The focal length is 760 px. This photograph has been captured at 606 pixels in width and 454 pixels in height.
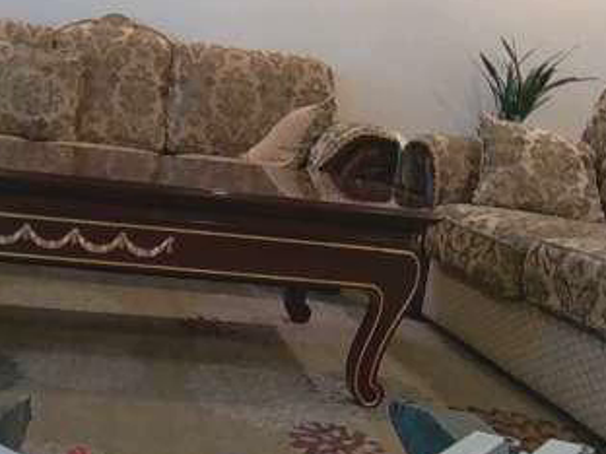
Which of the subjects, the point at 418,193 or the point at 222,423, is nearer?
the point at 222,423

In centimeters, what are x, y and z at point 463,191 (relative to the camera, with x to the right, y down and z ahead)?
(53.9, -12.3, 275.2)

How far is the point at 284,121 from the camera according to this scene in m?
3.361

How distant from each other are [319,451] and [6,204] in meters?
0.873

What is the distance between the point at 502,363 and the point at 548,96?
7.420ft

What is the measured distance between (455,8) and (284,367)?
8.290ft

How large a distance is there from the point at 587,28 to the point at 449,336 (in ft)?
7.398

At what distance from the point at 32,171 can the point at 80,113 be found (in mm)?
1757

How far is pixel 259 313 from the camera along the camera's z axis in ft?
8.653

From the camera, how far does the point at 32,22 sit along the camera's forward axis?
137.15 inches

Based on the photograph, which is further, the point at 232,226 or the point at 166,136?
the point at 166,136

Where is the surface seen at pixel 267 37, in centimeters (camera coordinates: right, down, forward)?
(-18.5, -93.4, 378.7)

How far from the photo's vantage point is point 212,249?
176.9 cm

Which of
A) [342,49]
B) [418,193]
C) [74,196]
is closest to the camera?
[74,196]

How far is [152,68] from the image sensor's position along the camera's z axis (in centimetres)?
339.5

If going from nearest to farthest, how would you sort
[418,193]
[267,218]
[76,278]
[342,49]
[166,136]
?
[267,218], [76,278], [418,193], [166,136], [342,49]

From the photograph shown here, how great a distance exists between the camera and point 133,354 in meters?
2.033

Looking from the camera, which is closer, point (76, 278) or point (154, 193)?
point (154, 193)

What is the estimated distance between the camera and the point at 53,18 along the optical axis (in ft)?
11.486

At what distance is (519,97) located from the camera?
3839mm

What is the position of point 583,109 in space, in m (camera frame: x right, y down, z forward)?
(1.417, -0.603, 4.199)

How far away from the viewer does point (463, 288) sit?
253.6 centimetres

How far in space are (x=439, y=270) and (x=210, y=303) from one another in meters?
0.791
